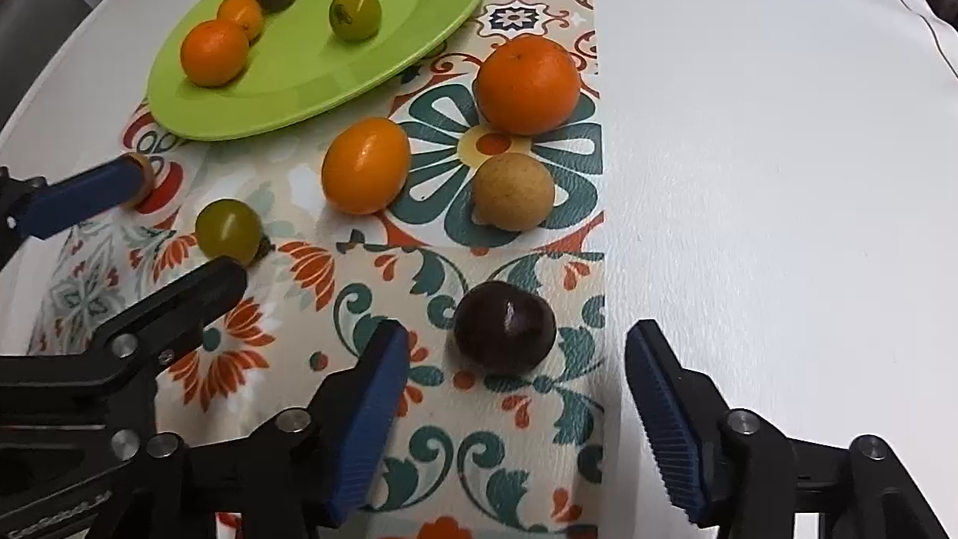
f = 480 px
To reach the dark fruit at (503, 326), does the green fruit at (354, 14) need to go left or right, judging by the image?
right
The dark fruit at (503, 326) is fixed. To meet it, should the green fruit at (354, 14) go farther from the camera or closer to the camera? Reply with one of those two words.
closer
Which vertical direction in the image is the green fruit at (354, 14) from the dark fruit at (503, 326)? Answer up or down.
up
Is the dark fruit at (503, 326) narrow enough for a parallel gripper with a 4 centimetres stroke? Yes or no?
yes
